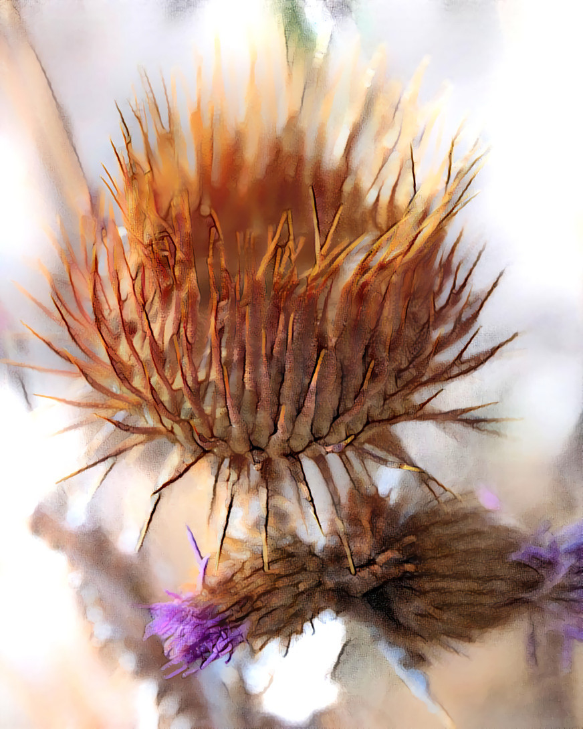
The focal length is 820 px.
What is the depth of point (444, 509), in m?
0.08
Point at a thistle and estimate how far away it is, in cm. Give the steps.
Pixel: (274, 283)
Opposite edges: (143, 534), (369, 71)
Size in the image = sqrt((369 - 143)^2 + (534 - 71)^2) = 515 px
Actual size ≈ 4.7 cm
Depth = focal length * actual size / size in the image = 820 * 4.7 / 515 = 7.5 cm
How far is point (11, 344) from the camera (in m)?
0.08
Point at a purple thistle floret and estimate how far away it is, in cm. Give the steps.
Pixel: (193, 628)
Opposite edges: (187, 527), (199, 669)
Size in the image = sqrt((199 - 187)^2 + (669 - 527)^2) = 143 px
Actual size ≈ 1.3 cm
Depth = focal length * actual size / size in the image = 820 * 1.3 / 143 = 7.5 cm
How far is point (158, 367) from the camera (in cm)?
7.1
